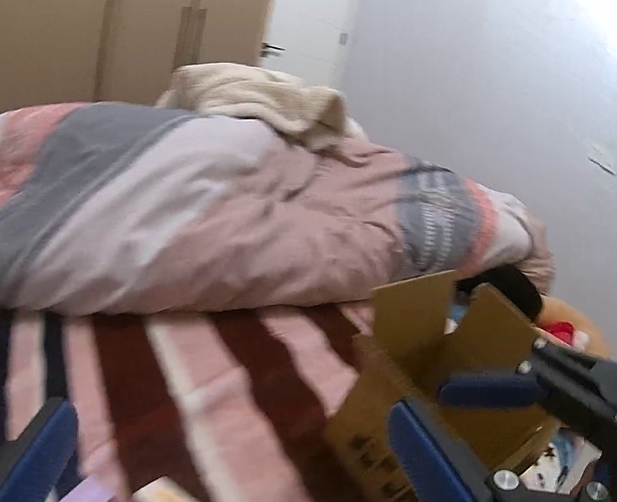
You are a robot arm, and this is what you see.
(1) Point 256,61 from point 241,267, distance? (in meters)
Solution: 1.94 metres
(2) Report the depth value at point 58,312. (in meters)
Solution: 0.40 metres
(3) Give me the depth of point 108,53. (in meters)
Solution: 1.54 metres
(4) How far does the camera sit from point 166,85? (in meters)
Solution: 1.80 metres
